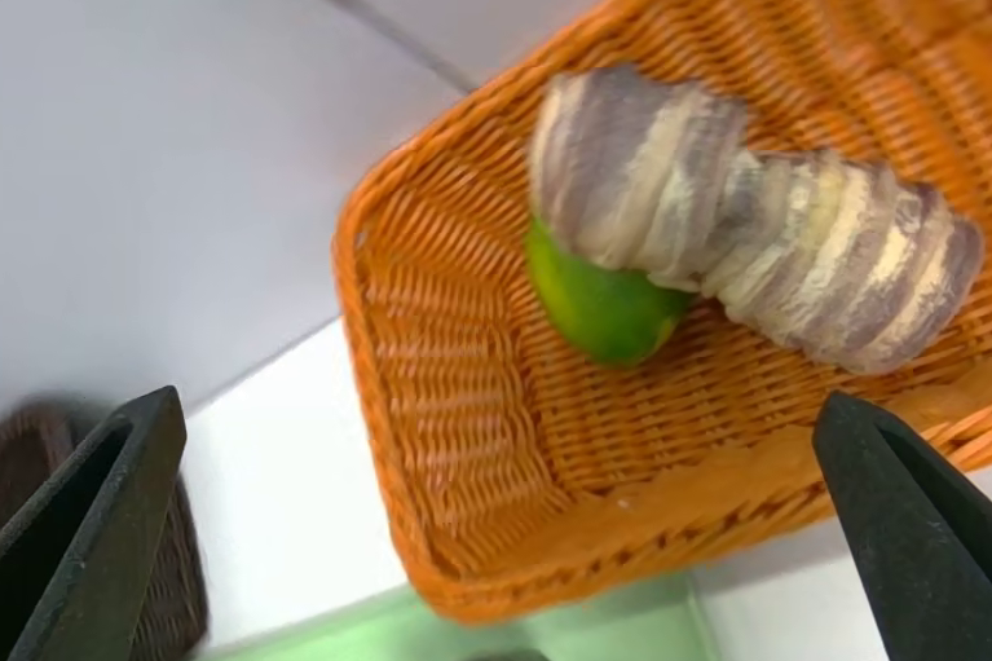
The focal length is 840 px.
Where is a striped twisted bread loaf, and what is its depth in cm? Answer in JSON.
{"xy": [753, 230], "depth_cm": 26.1}
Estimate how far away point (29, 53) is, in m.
0.28
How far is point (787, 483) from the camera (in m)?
0.25
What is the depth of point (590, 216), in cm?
27.1
